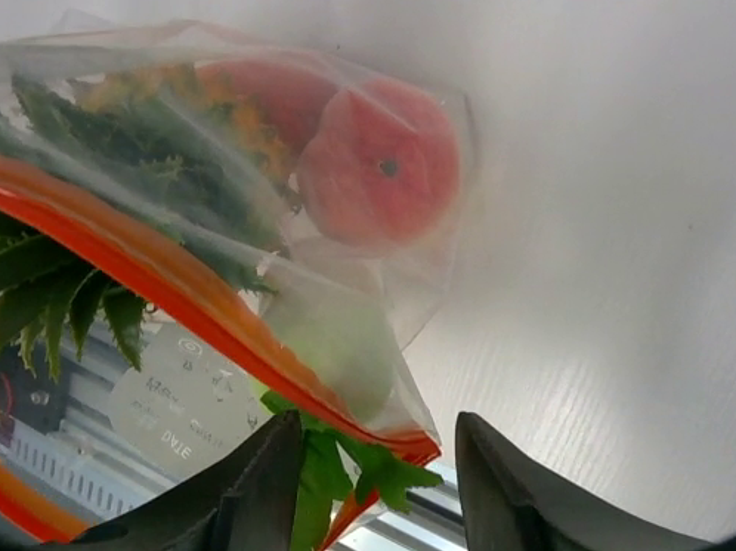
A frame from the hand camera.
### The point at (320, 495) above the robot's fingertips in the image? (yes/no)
No.

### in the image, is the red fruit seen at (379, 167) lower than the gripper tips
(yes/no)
No.

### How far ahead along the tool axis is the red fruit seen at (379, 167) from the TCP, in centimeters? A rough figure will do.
That'd be 20 cm.

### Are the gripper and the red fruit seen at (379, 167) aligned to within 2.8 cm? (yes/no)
No

